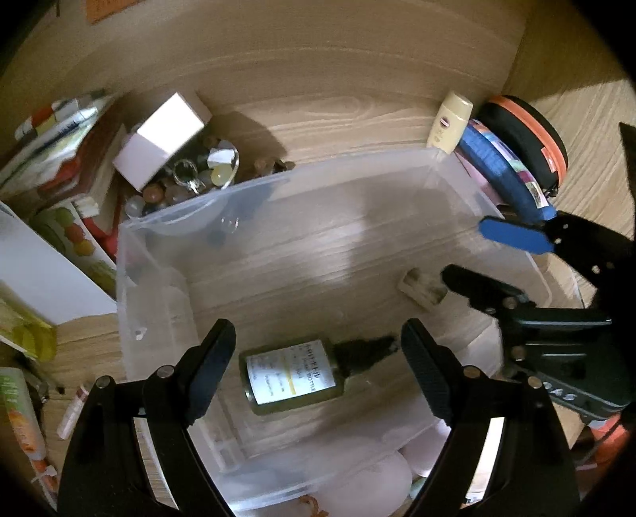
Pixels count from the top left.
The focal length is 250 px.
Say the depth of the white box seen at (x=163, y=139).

0.127 m

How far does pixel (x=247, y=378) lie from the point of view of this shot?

0.111 m

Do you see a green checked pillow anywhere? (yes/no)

No

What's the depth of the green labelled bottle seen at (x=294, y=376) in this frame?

0.112 m

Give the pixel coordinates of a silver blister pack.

No silver blister pack in view, so I can't say.

